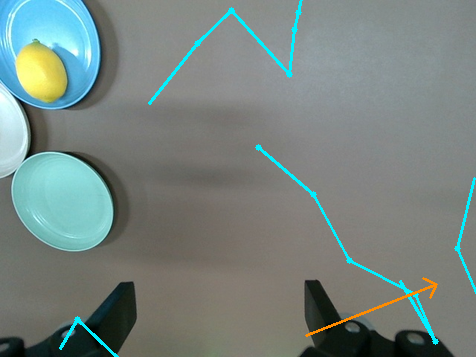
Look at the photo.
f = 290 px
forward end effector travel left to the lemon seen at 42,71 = 11.3 inches
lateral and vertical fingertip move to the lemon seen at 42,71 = left by 11.1 inches and up by 7.4 inches
